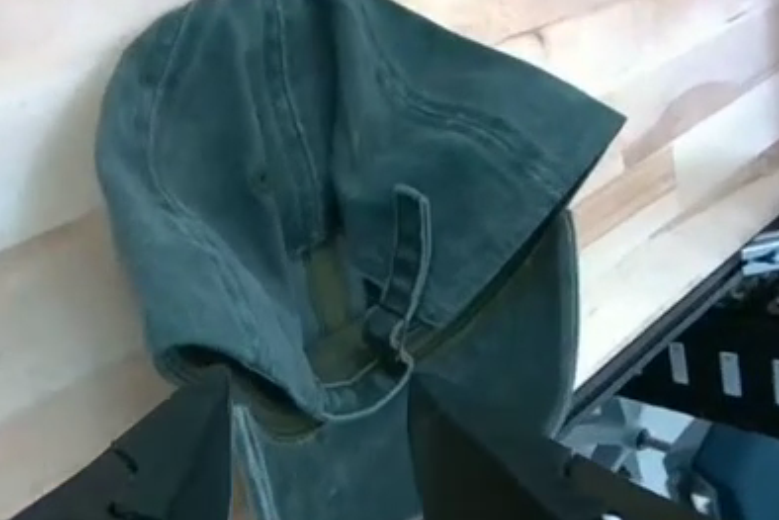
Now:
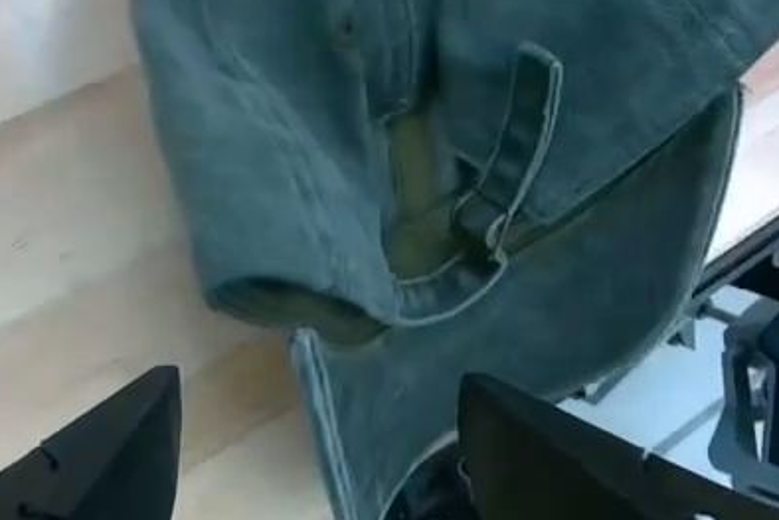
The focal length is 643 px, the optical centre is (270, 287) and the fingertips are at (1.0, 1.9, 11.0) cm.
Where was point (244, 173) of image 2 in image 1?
[182, 271]
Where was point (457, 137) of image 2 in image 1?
[361, 262]
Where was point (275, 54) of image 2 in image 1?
[206, 198]
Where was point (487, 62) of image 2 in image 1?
[374, 201]
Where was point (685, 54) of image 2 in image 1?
[515, 188]
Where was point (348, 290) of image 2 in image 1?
[270, 369]
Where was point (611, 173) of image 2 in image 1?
[482, 281]
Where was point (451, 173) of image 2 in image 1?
[361, 294]
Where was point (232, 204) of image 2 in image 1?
[172, 291]
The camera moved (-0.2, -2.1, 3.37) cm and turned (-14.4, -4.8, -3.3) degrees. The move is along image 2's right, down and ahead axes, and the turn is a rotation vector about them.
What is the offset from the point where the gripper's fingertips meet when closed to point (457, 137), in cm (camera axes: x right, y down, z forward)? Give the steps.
In image 1: (361, 262)
Lens distortion: small
Without the rotation = (361, 262) rotated by (14.4, 4.8, 3.3) degrees = (428, 101)
Parallax in y = 101 - 137 = -36 px
Pixels from centre = 101 - 287 = -186 px
Depth = (focal length × move down - pixels from centre × move ahead) / parallax = (643 × (-2.1) - (-186) × 3.37) / (-36) = (-1350.3 - (-626.82)) / (-36) = -723.48 / (-36) = 20.1 cm
Right of the camera = (x - centre x) × depth / focal length = (457 - 270) × 20.1 / 643 = 5.8 cm
Down from the camera = (y - centre y) × depth / focal length = (137 - 287) × 20.1 / 643 = -4.7 cm
Offset = (right, down, depth) - fingertips = (5.8, -4.7, 20.1) - (1.0, 1.9, 11.0) = (4.8, -6.6, 9.1) cm
Between the fingers? no
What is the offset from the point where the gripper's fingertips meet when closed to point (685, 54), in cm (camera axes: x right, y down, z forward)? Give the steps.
In image 1: (515, 188)
Lens distortion: small
Without the rotation = (515, 188) rotated by (14.4, 4.8, 3.3) degrees = (611, 23)
Parallax in x = 611 - 685 = -74 px
Pixels from centre = 611 - 270 = 341 px
Depth = (focal length × move right - pixels from centre × move ahead) / parallax = (643 × (-0.2) - 341 × 3.37) / (-74) = (-128.6 - 1149.17) / (-74) = -1277.77 / (-74) = 17.3 cm
Right of the camera ≈ 11.3 cm
Down from the camera ≈ -6.4 cm
Offset = (right, down, depth) - fingertips = (11.3, -6.4, 17.3) - (1.0, 1.9, 11.0) = (10.3, -8.3, 6.3) cm
Between the fingers? no
